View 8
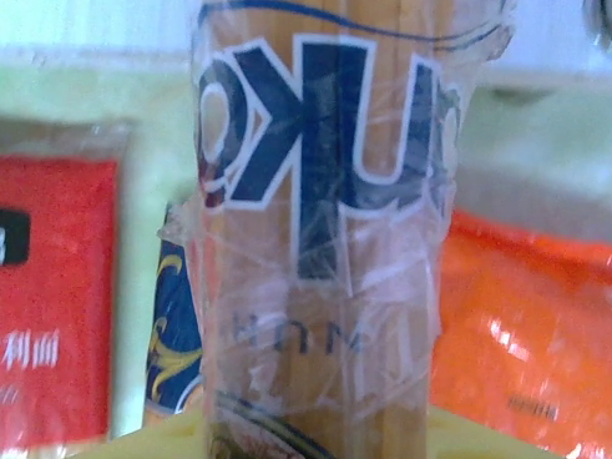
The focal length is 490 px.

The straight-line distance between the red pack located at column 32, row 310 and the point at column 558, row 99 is 22.0 cm.
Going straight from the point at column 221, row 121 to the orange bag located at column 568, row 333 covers 14.6 cm.
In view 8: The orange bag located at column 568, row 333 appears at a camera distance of 16.0 cm.
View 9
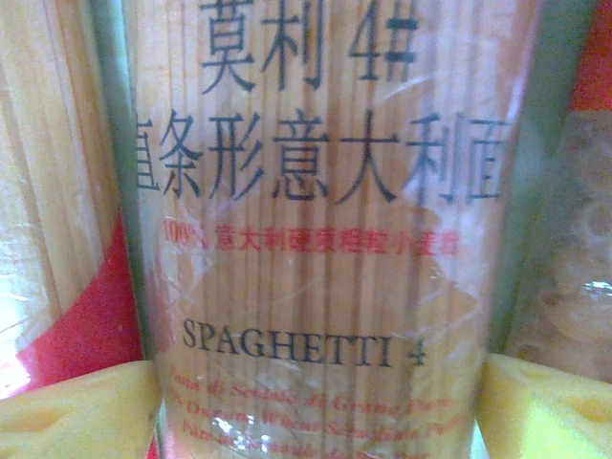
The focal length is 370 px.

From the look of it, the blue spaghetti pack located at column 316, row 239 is 6.2 cm from the camera.
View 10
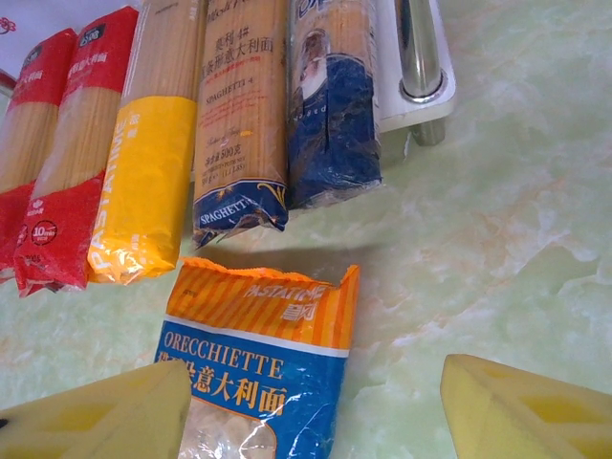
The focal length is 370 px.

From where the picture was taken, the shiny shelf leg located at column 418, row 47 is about 20.8 cm away.
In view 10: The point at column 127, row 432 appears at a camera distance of 6.4 cm.
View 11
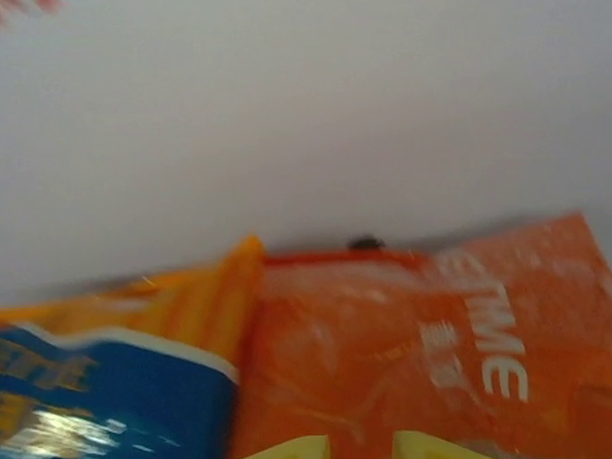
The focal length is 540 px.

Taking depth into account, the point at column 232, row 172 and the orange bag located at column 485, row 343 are 20.2 cm apart.
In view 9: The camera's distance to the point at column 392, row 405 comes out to 6.8 cm.
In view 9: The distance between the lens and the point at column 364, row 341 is 6.5 cm.
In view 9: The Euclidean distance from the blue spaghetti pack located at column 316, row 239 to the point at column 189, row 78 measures 3.3 cm.
